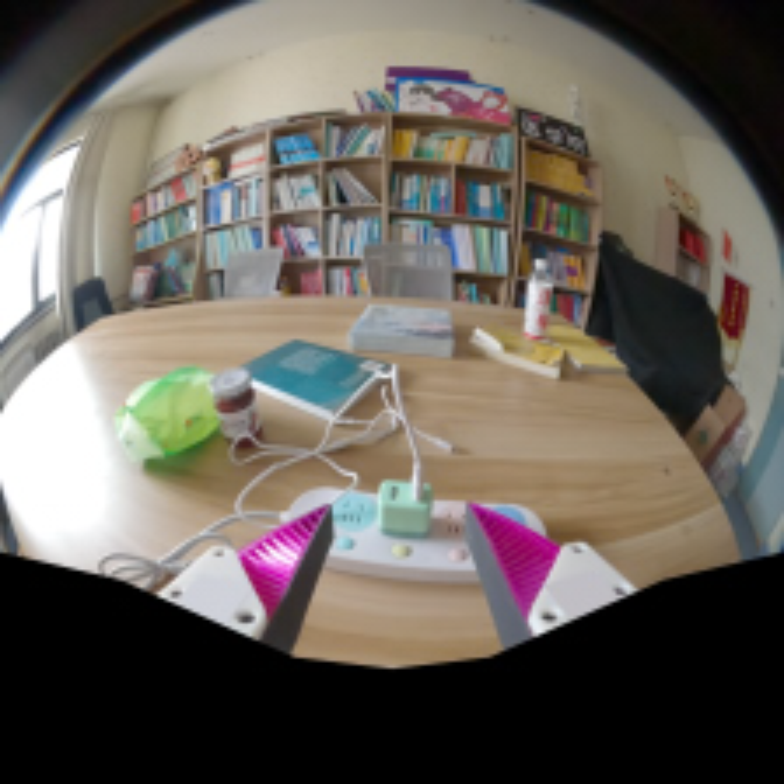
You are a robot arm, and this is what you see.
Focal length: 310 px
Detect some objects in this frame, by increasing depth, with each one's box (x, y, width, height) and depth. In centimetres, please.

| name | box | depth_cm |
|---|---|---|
| white power strip | [158, 546, 108, 94] | 7.1 |
| green charger | [378, 480, 56, 59] | 22.1 |
| white power strip | [280, 486, 266, 98] | 22.6 |
| brown glass jar | [210, 368, 52, 80] | 32.5 |
| green plastic bag | [116, 368, 104, 94] | 33.0 |
| teal book | [245, 340, 147, 80] | 48.7 |
| yellow book | [469, 326, 95, 52] | 60.3 |
| clear plastic bottle | [525, 259, 28, 81] | 62.9 |
| yellow book | [546, 322, 80, 52] | 63.0 |
| thick gray book | [350, 304, 105, 53] | 63.4 |
| gray mesh chair | [364, 242, 91, 59] | 139.4 |
| wooden bookshelf | [511, 136, 95, 193] | 140.5 |
| wooden bookshelf | [182, 112, 336, 192] | 181.3 |
| gray mesh chair | [224, 248, 60, 50] | 181.4 |
| wooden bookshelf | [130, 164, 73, 144] | 187.4 |

